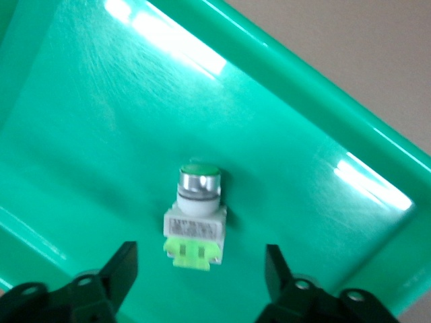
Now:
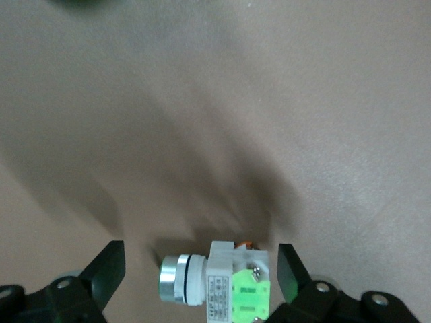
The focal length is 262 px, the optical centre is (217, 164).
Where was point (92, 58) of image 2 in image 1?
out of view
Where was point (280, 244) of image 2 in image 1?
on the gripper
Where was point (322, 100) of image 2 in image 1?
out of view
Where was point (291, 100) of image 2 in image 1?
out of view
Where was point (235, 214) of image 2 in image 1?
out of view
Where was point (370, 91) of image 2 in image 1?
out of view
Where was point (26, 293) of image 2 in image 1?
on the gripper
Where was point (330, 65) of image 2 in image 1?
out of view
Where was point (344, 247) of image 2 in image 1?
out of view
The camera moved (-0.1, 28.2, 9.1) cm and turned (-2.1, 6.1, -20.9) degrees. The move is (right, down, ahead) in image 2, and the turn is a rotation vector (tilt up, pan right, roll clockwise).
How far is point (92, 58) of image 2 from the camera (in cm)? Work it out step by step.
In image 1: out of view, so can't triangulate
Depth ≈ 14.2 cm
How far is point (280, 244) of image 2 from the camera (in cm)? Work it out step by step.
In image 1: it moves with the camera, so can't triangulate
Depth ≈ 15.1 cm
